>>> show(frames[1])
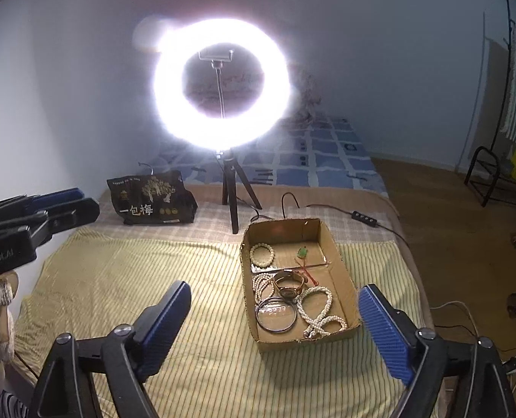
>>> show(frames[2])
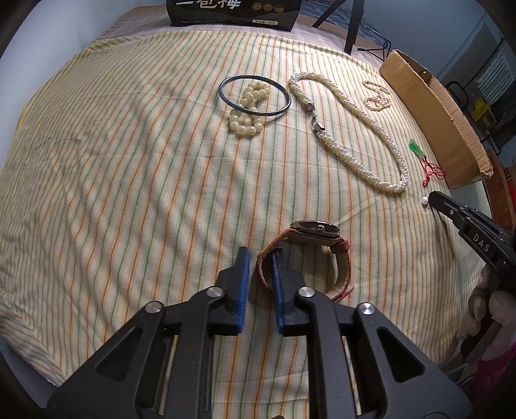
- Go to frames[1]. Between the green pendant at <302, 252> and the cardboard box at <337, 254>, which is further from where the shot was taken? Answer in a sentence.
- The farther one is the green pendant.
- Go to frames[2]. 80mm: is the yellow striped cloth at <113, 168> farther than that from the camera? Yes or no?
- yes
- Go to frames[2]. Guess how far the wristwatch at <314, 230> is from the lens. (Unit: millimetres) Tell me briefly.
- Around 114mm.
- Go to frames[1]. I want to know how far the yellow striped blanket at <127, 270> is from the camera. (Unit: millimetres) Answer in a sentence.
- It's roughly 474mm from the lens.
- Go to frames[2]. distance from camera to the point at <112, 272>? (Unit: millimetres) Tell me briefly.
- Depth: 100mm.
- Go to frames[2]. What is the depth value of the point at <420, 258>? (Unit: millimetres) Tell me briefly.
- 141mm.
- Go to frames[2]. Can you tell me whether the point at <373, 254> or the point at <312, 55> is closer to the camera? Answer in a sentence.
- The point at <373, 254> sits closer.
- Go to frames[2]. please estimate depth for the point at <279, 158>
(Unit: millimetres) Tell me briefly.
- Maybe 149mm.
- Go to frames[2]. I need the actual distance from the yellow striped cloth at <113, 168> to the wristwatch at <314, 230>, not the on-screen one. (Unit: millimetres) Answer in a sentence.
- I'd say 152mm.
